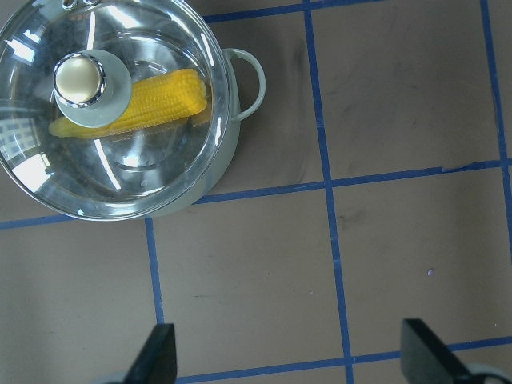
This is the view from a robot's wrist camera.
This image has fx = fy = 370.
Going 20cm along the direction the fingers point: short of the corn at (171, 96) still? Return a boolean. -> True
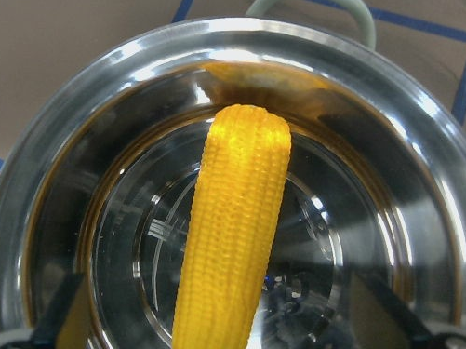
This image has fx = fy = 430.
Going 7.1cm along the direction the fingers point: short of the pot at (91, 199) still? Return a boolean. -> True
